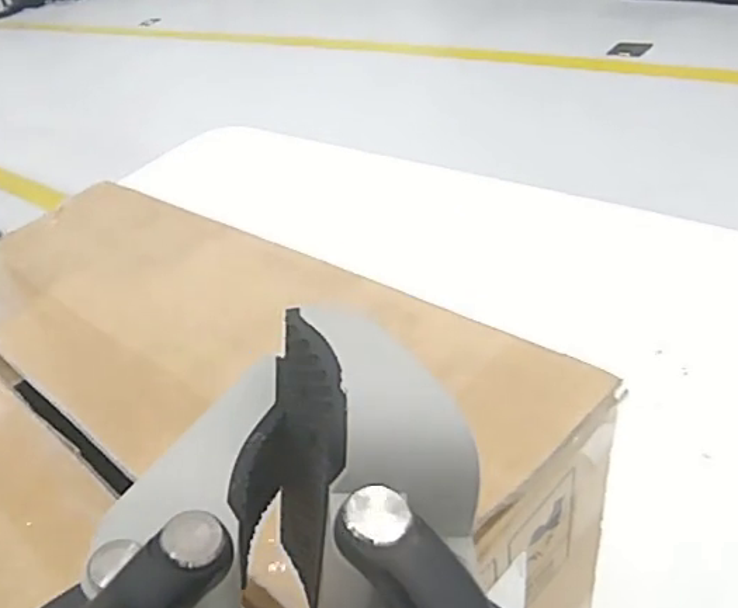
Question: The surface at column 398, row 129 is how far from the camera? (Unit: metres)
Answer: Looks like 2.26 m.

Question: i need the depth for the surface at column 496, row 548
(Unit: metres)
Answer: The camera is 0.17 m from the surface at column 496, row 548.

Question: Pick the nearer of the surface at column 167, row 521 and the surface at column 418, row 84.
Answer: The surface at column 167, row 521 is in front.

